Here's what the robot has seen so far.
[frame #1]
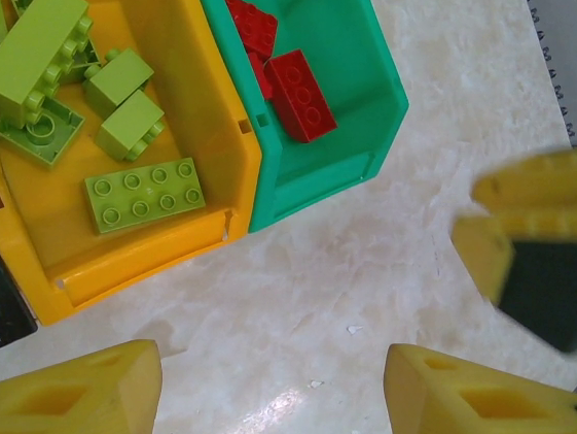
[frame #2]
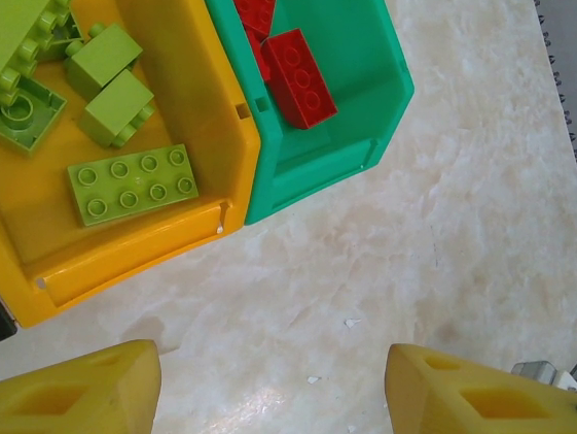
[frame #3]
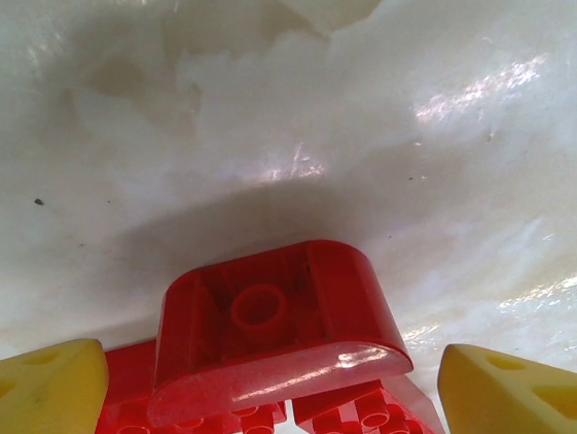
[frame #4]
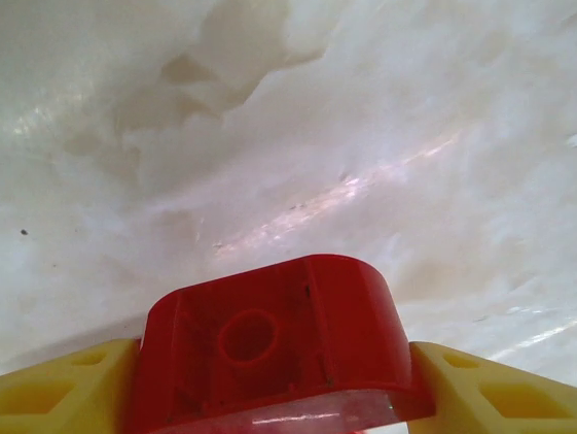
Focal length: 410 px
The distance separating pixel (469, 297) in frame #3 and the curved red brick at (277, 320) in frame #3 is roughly 7.4 centimetres.
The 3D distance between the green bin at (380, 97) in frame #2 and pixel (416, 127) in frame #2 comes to 12.3 centimetres.
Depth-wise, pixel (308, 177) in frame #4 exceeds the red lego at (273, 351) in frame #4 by 5.8 centimetres.
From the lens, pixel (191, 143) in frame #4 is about 12.3 centimetres away.
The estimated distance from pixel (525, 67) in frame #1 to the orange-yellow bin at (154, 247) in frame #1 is 51.8 centimetres.
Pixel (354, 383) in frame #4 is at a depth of 7.1 centimetres.
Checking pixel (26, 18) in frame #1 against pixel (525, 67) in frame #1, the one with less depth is pixel (26, 18) in frame #1.
